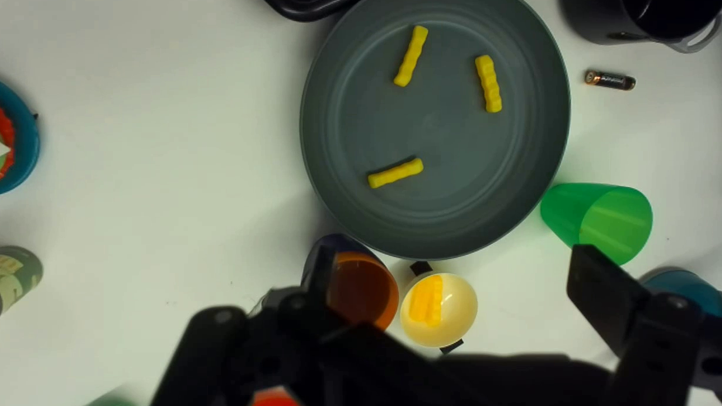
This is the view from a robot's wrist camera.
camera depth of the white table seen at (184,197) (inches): 15.2
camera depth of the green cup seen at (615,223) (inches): 16.7
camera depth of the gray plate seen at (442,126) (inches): 16.2
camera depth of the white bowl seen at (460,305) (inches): 17.7
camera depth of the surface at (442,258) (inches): 16.3
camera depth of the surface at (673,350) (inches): 3.5
